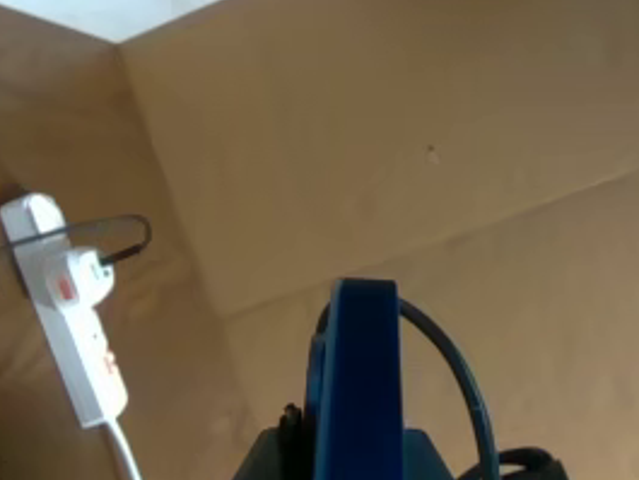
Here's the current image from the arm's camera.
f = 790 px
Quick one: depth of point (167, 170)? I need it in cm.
108.4 cm or so.
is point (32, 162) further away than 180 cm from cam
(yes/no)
no
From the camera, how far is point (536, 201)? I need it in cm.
It's 99.7 cm away.
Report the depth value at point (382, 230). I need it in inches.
Depth: 40.9 in.
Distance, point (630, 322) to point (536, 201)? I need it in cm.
~19.5 cm
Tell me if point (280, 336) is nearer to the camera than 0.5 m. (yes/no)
no
